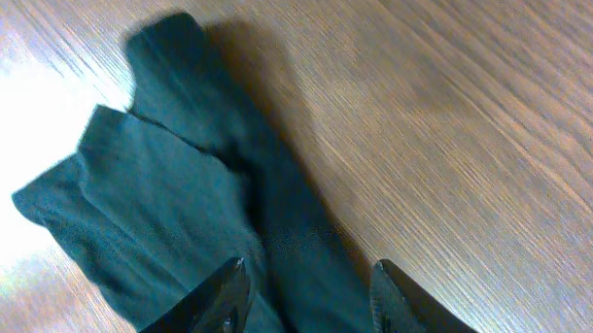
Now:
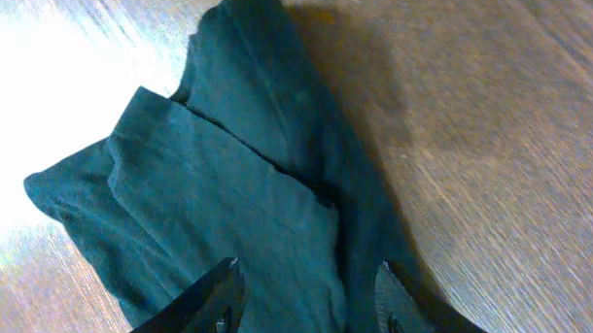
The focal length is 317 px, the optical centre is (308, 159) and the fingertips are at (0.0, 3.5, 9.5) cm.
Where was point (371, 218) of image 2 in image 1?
[282, 183]
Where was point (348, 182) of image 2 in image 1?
[259, 156]
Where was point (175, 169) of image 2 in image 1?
[130, 166]
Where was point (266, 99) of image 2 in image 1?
[184, 97]
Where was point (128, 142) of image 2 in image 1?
[93, 151]
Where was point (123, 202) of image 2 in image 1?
[93, 201]
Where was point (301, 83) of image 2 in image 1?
[213, 82]
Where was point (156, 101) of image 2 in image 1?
[114, 115]
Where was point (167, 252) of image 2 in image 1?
[132, 237]
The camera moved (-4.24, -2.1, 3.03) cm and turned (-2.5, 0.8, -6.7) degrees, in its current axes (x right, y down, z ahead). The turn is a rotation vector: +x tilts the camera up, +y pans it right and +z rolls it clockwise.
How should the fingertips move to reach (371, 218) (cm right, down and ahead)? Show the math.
In image 1: (282, 183)
Lens distortion: small
Corrected for the turn = (282, 183) rotated by (2.5, -0.8, 6.7) degrees = (276, 166)
Shift in x = 276 - 371 = -95 px
Pixels from centre = 276 - 308 = -32 px
Depth = (focal length × move right - pixels from centre × move ahead) / shift = (317 × (-4.24) - (-32) × 3.03) / (-95) = (-1344.08 - (-96.96)) / (-95) = -1247.12 / (-95) = 13.1 cm
Right of the camera = (x - centre x) × depth / focal length = (371 - 308) × 13.1 / 317 = 2.6 cm
Down from the camera = (y - centre y) × depth / focal length = (218 - 159) × 13.1 / 317 = 2.4 cm
From the fingertips = (right, down, depth) - fingertips = (2.6, 2.4, 13.1) - (0.0, 3.5, 9.5) = (2.6, -1.1, 3.6) cm
Is that point where the fingertips would close? no
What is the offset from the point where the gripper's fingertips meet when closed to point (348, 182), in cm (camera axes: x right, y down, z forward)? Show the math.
In image 1: (259, 156)
Lens distortion: small
Corrected for the turn = (259, 156) rotated by (2.5, -0.8, 6.7) degrees = (256, 136)
Shift in x = 256 - 348 = -92 px
Pixels from centre = 256 - 308 = -52 px
Depth = (focal length × move right - pixels from centre × move ahead) / shift = (317 × (-4.24) - (-52) × 3.03) / (-92) = (-1344.08 - (-157.56)) / (-92) = -1186.52 / (-92) = 12.9 cm
Right of the camera = (x - centre x) × depth / focal length = (348 - 308) × 12.9 / 317 = 1.6 cm
Down from the camera = (y - centre y) × depth / focal length = (182 - 159) × 12.9 / 317 = 0.9 cm
From the fingertips = (right, down, depth) - fingertips = (1.6, 0.9, 12.9) - (0.0, 3.5, 9.5) = (1.6, -2.6, 3.4) cm
Is that point where the fingertips would close? no
